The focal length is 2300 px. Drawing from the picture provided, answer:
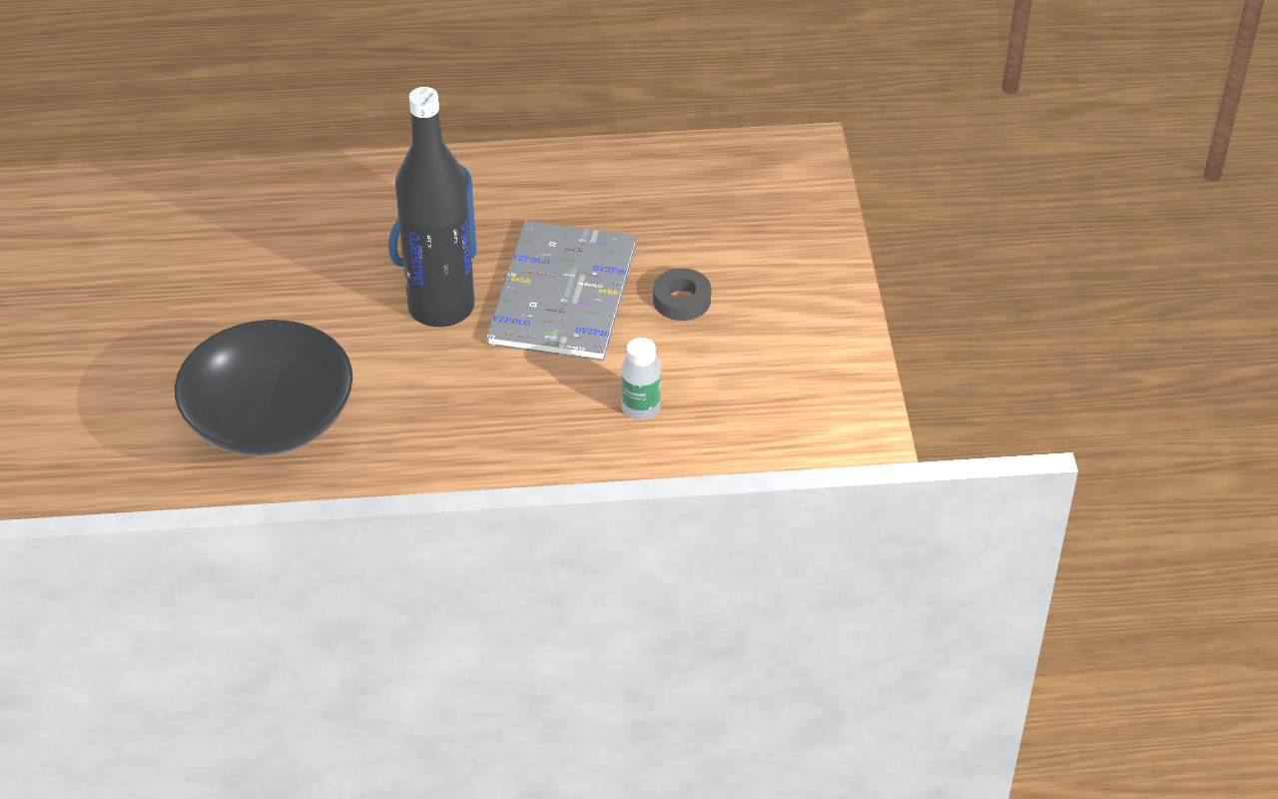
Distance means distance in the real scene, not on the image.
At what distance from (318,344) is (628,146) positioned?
507mm

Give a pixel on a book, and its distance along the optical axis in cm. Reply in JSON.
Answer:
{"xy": [562, 291], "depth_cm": 260.5}

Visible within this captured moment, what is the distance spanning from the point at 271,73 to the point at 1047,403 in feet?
4.797

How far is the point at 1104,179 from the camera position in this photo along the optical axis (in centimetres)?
376.8

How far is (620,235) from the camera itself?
266.9cm

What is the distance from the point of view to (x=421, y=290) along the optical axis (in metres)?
2.546

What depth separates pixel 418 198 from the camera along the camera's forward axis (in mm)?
2447

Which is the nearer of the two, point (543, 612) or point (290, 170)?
point (543, 612)

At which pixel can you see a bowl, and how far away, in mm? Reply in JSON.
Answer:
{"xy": [264, 387], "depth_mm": 2513}

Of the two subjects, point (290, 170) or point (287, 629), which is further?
point (290, 170)

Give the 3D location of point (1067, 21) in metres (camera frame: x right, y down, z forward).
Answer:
(0.756, -0.666, 4.055)

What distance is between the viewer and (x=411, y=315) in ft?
8.508

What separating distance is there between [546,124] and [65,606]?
7.064 feet

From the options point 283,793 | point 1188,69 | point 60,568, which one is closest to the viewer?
point 60,568

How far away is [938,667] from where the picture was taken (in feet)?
6.502

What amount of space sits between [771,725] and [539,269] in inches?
30.76

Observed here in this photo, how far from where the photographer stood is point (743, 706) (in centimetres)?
199.9

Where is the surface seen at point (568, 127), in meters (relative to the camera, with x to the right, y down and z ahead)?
(-0.118, -0.456, 3.855)

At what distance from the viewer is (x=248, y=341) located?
251.9cm
